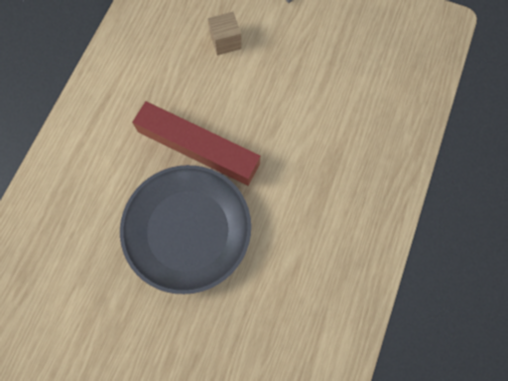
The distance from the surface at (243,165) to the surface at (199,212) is 60 millimetres.
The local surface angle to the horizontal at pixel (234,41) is 90 deg.
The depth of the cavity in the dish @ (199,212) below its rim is 15 millimetres.
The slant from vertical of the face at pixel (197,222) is 90 deg.
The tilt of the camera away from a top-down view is 16 deg.
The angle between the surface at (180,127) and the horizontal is 0 deg.
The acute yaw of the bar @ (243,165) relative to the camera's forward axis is 65 deg.
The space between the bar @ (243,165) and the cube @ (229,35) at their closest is 86 millimetres.
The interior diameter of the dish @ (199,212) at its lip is 110 millimetres.
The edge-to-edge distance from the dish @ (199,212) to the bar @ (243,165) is 5 millimetres.
